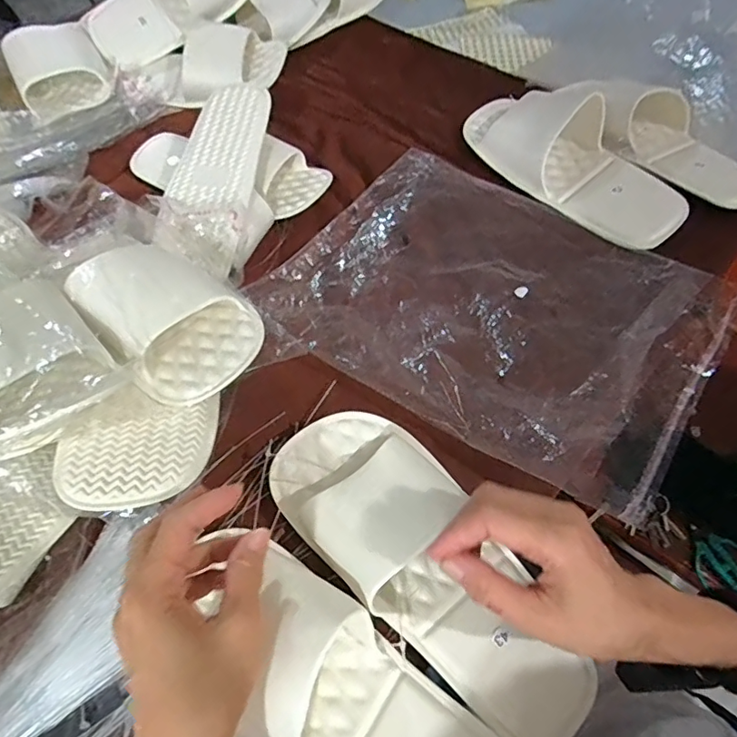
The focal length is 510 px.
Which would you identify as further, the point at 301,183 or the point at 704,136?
the point at 704,136

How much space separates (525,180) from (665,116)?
19.9 cm

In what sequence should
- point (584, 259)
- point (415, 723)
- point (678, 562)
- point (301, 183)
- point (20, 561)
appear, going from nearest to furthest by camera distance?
point (415, 723) → point (20, 561) → point (584, 259) → point (301, 183) → point (678, 562)

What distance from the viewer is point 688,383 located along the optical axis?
1.423 feet

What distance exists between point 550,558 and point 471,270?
12.53 inches

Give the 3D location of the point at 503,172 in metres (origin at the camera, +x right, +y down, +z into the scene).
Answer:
(0.151, -0.215, 0.581)

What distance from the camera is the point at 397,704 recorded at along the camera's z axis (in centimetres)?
31.0

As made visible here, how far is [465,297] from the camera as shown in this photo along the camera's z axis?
1.623 feet

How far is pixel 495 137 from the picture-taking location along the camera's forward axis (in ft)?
1.96

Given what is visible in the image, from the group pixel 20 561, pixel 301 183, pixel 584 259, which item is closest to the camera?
pixel 20 561

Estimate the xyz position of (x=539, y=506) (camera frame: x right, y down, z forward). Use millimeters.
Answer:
(94, 76, 274)

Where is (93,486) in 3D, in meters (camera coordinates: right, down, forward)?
(-0.179, 0.078, 0.339)

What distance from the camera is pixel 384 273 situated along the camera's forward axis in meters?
0.52

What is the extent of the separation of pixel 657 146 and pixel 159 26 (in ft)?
2.11

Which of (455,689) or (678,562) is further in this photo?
(678,562)

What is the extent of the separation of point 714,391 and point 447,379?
2.059ft

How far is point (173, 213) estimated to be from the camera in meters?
0.52

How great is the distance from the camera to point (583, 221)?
1.754ft

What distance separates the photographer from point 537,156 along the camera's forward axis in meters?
0.55

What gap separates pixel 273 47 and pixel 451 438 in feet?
1.94

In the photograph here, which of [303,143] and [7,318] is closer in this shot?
[7,318]

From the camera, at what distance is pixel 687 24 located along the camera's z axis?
0.84m

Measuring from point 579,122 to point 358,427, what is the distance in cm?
43.0
